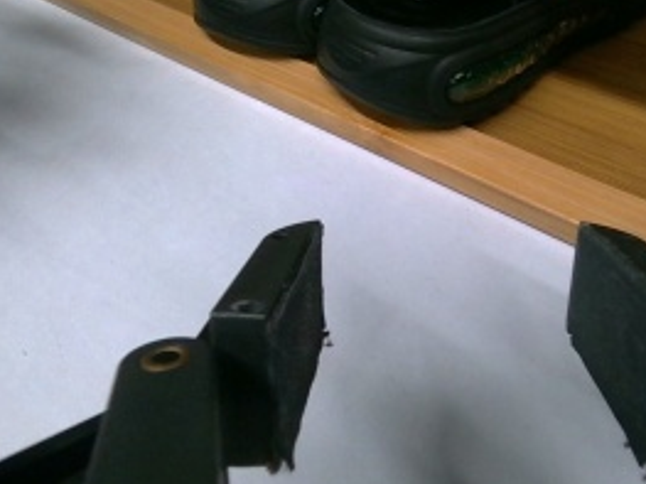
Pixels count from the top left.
How far does the camera sit from the spot at pixel <128, 246>, in meters?
The depth is 0.180 meters.
Which has the larger depth value, the spot at pixel <440, 372> or the spot at pixel <50, 111>?
Probably the spot at pixel <50, 111>.
Based on this photo, what's the distance between the spot at pixel <170, 70> and the spot at pixel <128, 246>, in meters?
I'd say 0.097 meters.
How much depth separates the spot at pixel <519, 11> from the spot at pixel <170, 70>, in meters?
Around 0.075 meters deeper.
Now find how far the spot at pixel <266, 180> is from the spot at pixel <50, 111>. Answer in meters.
I get 0.107 meters.
What's the 3D distance the spot at pixel <440, 372> to the spot at pixel <519, 11>, in meters?
Best guess: 0.118 meters.
what is distance of the spot at pixel <610, 77> to the camera
Answer in meters.
The spot at pixel <610, 77> sits about 0.187 meters away.
Could you check if the spot at pixel <266, 180> is closer to the camera than 0.4 meters? Answer yes or no.
yes
